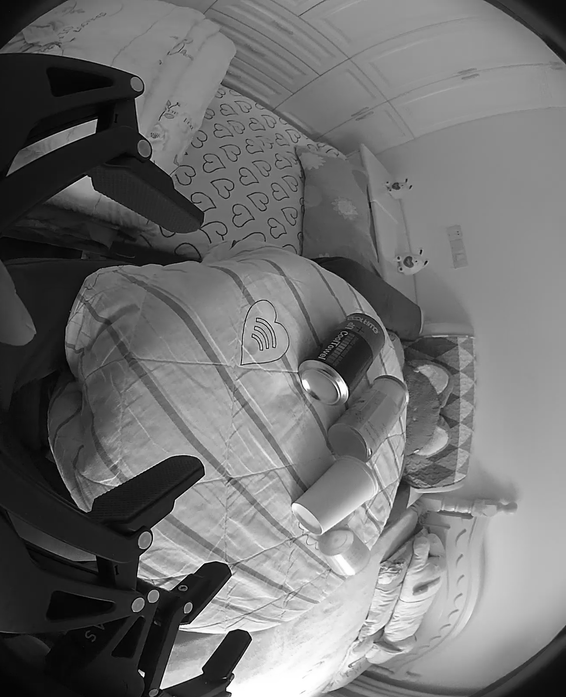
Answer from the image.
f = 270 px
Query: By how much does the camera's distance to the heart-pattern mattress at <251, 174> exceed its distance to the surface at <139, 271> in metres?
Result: 0.573 m
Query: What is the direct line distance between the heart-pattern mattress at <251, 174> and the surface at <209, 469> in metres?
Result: 0.970 m
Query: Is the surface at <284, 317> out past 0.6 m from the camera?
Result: no
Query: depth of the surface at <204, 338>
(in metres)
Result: 0.227 m
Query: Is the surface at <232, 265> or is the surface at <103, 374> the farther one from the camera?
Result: the surface at <232, 265>
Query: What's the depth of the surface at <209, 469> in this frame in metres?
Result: 0.215 m
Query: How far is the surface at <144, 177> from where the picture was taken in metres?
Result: 0.066 m
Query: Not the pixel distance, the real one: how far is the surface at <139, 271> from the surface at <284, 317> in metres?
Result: 0.178 m
